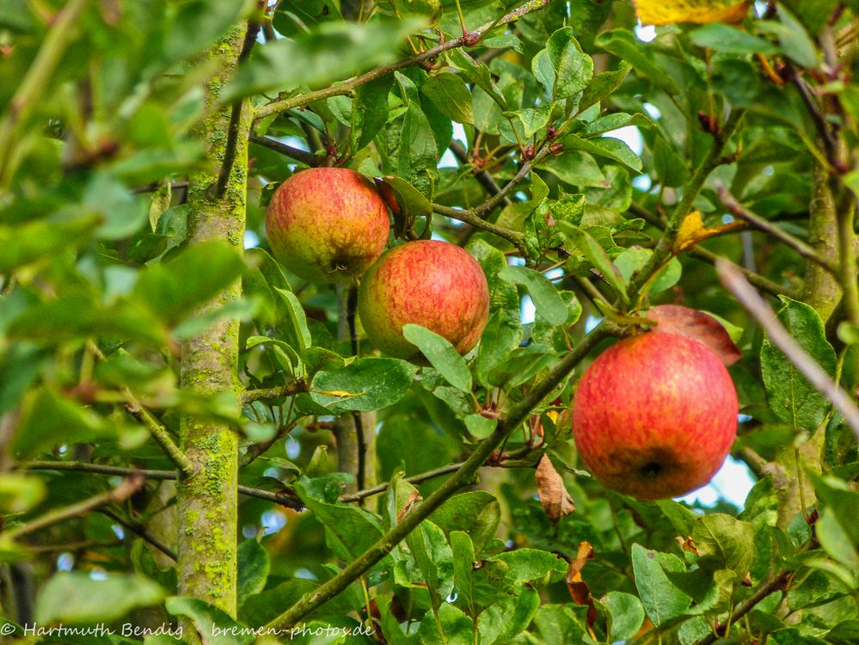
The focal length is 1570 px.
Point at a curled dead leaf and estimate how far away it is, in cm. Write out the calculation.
Position in the image: (696, 329)
Edges: (653, 308), (742, 353)
Size in pixels = √((742 − 653)² + (353 − 308)²) = 100 px
True size ≈ 5.0 cm
Depth = focal length × true size ÷ size in pixels = 1570 × 5.0 ÷ 100 = 78.5 cm
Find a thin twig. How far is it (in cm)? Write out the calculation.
Position in the image: (236, 115)
Edges: (220, 198), (253, 21)
Size in pixels = √((253 − 220)² + (198 − 21)²) = 180 px
True size ≈ 9.0 cm
Depth = focal length × true size ÷ size in pixels = 1570 × 9.0 ÷ 180 = 78.5 cm
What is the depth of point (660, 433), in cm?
70.5
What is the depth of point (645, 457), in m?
0.714
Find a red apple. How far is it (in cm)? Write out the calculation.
Position in the image: (655, 416)
Edges: (604, 483), (707, 347)
Size in pixels = √((707 − 604)² + (483 − 347)²) = 171 px
True size ≈ 7.7 cm
Depth = focal length × true size ÷ size in pixels = 1570 × 7.7 ÷ 171 = 70.7 cm
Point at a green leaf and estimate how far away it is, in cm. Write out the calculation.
Position in the image: (320, 57)
Edges: (223, 89), (423, 24)
Size in pixels = √((423 − 223)² + (89 − 24)²) = 210 px
True size ≈ 7.0 cm
Depth = focal length × true size ÷ size in pixels = 1570 × 7.0 ÷ 210 = 52.3 cm
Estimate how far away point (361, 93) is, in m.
0.890
